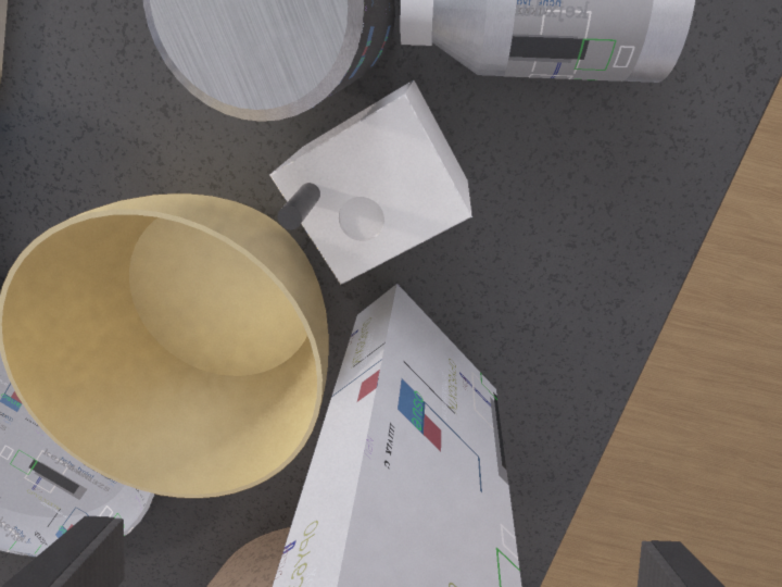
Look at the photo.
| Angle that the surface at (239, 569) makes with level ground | 77° |
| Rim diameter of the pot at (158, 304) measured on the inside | 143mm |
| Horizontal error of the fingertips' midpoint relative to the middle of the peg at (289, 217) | 51mm |
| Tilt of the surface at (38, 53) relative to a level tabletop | 0° |
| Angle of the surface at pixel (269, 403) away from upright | 16° |
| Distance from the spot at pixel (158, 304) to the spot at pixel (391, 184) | 176mm |
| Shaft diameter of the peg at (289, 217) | 9mm |
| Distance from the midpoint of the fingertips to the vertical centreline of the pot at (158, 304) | 128mm |
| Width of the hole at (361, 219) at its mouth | 20mm |
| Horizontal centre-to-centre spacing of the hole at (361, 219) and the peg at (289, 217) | 24mm |
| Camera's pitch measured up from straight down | 25° |
